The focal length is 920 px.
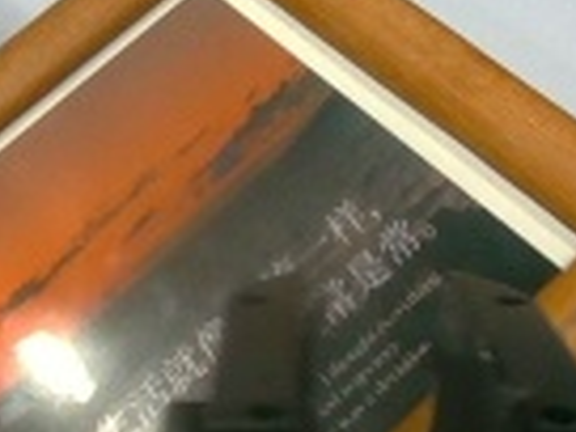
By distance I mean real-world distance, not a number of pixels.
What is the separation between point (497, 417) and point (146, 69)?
114 mm

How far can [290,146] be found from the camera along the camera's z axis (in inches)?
6.27

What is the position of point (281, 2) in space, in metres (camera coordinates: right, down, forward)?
(-0.001, -0.039, 0.174)

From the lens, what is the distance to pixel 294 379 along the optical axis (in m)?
0.08

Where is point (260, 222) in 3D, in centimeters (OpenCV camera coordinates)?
(-0.5, 0.1, 15.3)

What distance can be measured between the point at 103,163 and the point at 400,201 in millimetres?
54

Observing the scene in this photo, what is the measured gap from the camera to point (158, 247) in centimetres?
15.5

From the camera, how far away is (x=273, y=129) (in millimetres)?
161

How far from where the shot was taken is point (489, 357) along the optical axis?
8.5 centimetres

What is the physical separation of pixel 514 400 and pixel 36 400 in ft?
0.30

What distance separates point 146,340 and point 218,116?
0.04m

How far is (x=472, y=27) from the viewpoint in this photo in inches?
10.12

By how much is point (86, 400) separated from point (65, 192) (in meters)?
0.04

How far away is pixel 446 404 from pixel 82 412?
7.0 centimetres

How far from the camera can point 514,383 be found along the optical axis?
0.08 m

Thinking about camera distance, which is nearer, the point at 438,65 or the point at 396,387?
the point at 396,387

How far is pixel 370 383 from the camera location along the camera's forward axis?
0.441ft

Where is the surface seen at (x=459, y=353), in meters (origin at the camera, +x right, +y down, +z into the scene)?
(0.017, 0.014, 0.092)

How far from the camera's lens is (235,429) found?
75 mm
